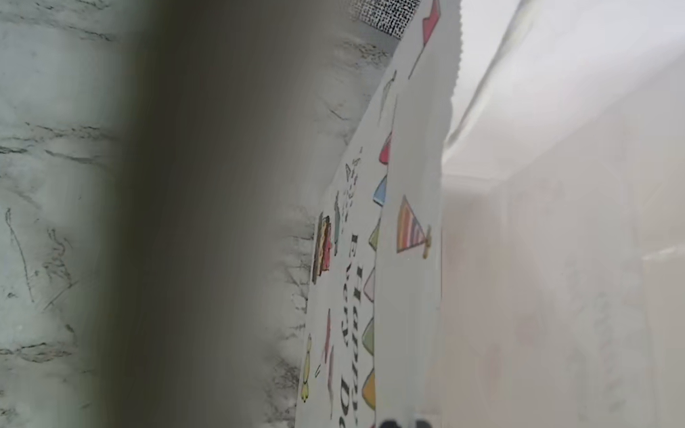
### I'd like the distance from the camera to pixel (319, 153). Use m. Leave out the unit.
0.388

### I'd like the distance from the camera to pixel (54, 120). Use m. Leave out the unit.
0.352

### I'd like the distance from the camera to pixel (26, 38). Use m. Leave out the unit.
0.363

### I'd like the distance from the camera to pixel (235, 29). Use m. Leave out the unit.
0.400

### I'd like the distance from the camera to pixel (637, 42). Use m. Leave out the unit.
0.150

